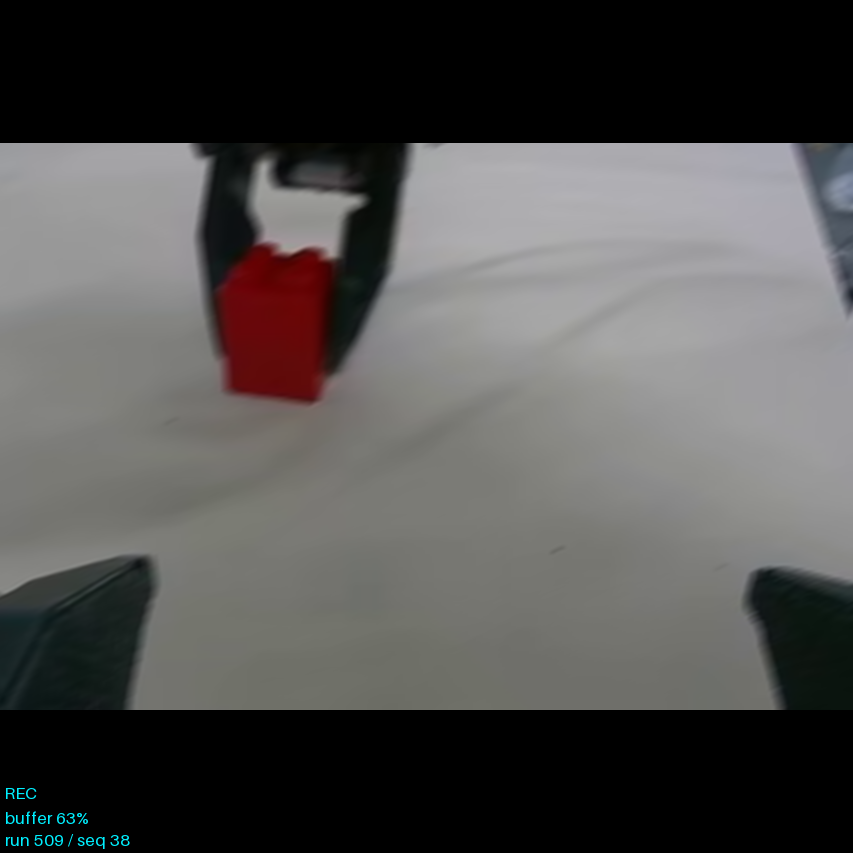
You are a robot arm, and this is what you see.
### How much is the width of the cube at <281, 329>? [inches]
1.3

